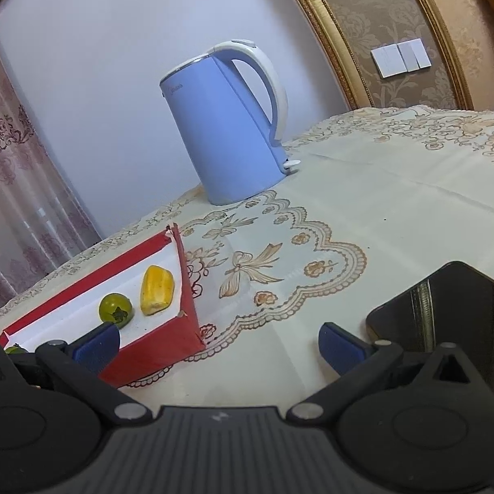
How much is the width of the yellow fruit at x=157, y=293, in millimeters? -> 31
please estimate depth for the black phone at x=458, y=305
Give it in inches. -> 4.8
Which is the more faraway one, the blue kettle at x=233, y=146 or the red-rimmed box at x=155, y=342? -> blue kettle
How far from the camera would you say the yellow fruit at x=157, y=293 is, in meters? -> 0.278
